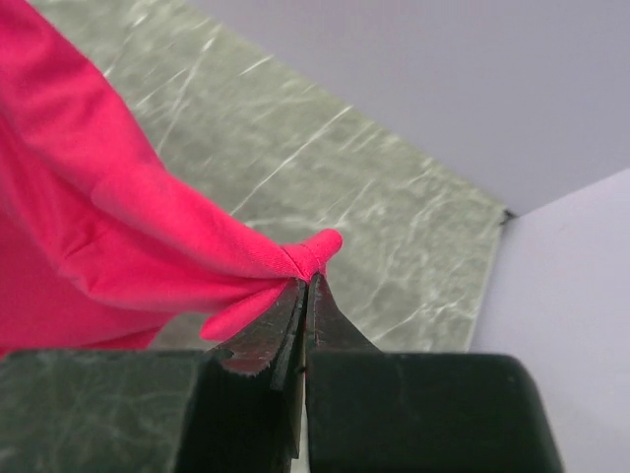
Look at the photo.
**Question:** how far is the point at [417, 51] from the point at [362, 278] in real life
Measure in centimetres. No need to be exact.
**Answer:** 32 centimetres

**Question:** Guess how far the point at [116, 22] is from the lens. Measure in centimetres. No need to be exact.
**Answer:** 55 centimetres

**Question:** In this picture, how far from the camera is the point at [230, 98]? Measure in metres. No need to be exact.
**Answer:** 0.57 metres

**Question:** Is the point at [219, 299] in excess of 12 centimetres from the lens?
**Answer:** yes

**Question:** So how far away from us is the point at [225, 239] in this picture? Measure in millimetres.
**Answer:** 164 millimetres

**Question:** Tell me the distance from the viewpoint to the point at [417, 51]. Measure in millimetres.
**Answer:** 512 millimetres

